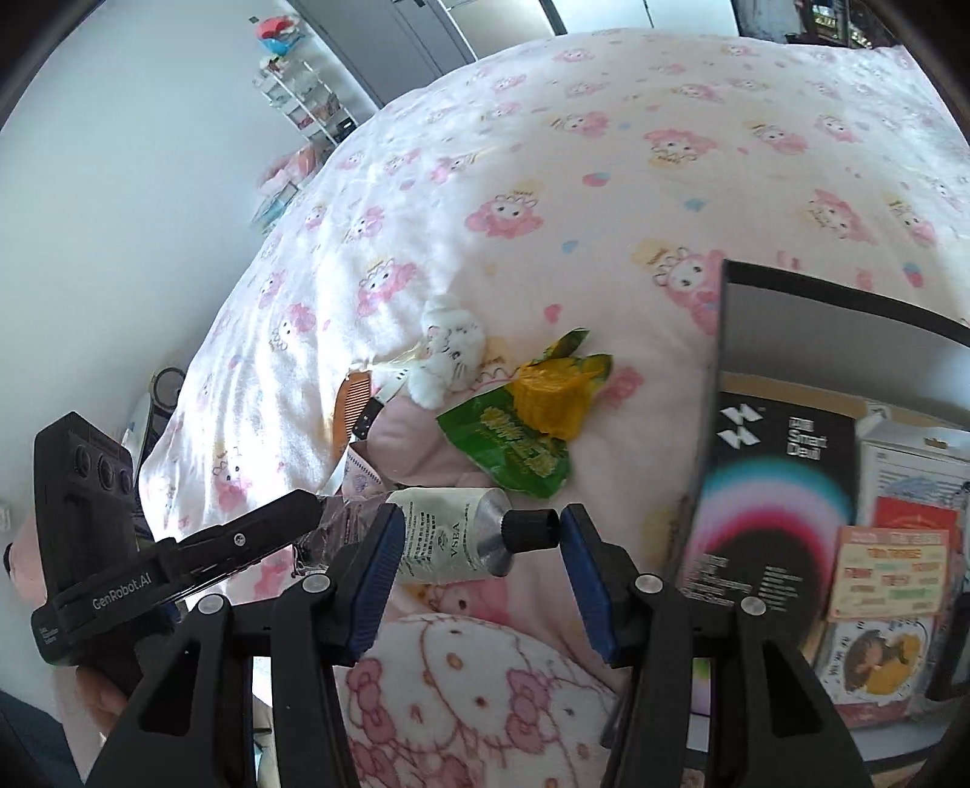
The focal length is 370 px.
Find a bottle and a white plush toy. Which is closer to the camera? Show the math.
Bottle: pixel (462, 531), depth ≈ 12.0 cm
White plush toy: pixel (453, 354), depth ≈ 30.4 cm
Compare the depths: 12.0 < 30.4
Answer: bottle
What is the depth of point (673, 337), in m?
0.248
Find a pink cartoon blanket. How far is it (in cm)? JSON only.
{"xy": [561, 184], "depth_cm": 35.2}
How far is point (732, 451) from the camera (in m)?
0.176
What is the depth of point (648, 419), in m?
0.239
